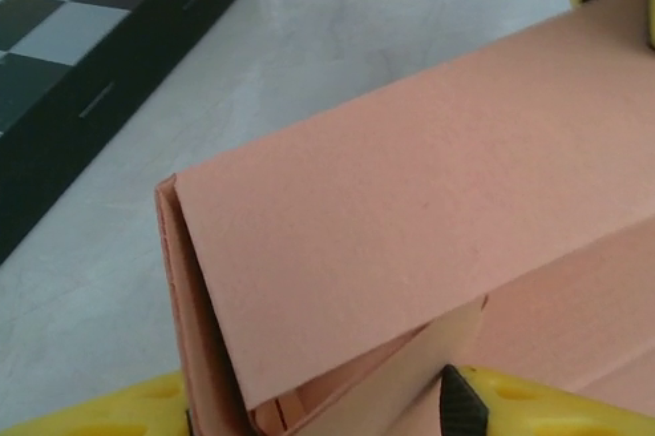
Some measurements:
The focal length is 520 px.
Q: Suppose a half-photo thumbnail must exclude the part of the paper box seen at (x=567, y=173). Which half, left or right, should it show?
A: left
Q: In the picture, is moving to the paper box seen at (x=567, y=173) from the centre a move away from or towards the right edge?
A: towards
